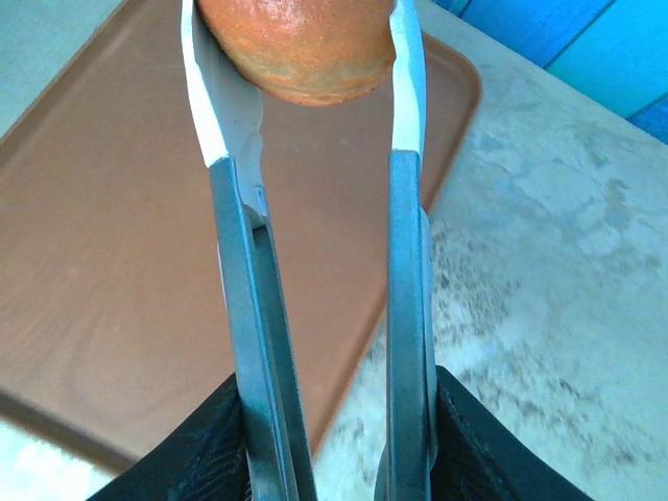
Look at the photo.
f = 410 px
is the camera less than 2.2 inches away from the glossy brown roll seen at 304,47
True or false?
False
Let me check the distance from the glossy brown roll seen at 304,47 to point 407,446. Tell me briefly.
~3.9 inches
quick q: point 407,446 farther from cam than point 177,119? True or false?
False
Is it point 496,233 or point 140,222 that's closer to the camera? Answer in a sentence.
That would be point 140,222.
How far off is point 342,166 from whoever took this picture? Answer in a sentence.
Its depth is about 12.0 inches.
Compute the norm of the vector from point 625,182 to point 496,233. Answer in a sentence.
My estimate is 5.6 inches.
